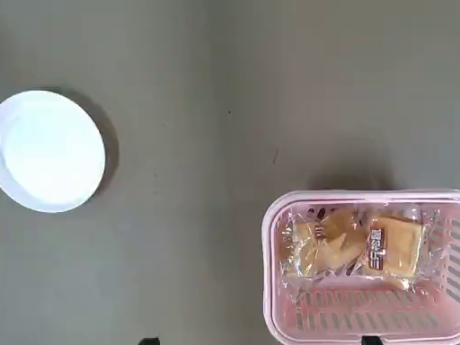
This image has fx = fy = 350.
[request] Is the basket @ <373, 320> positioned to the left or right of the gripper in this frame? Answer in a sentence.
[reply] The side of the gripper that the basket @ <373, 320> is on is the right.
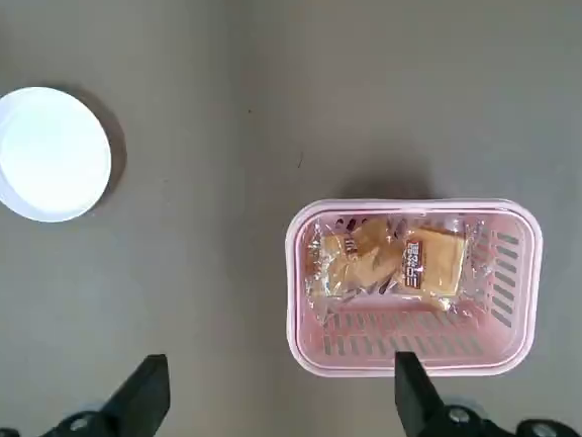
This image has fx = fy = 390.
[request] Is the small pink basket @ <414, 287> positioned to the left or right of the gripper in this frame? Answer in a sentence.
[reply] The side of the gripper that the small pink basket @ <414, 287> is on is the right.
